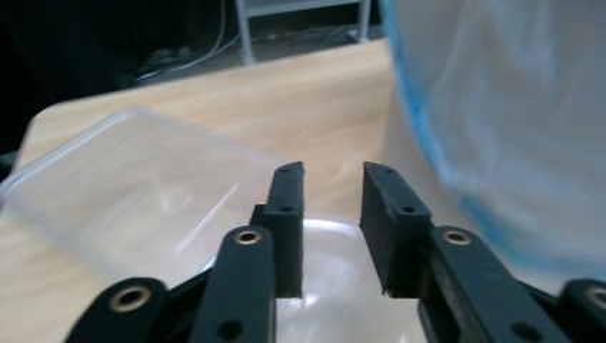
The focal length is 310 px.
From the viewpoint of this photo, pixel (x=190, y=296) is 0.066 m away.
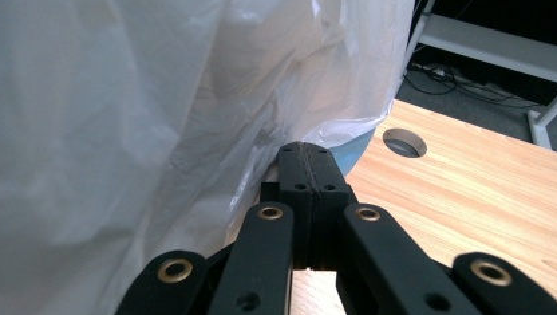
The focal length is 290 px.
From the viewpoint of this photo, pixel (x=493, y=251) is 0.241 m away.
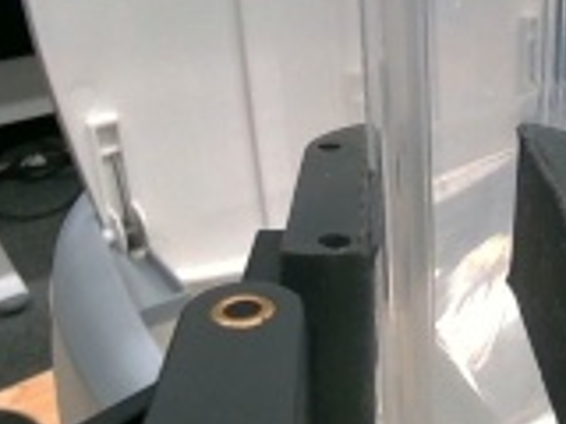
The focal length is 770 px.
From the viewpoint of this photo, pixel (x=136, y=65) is 0.178 m away.
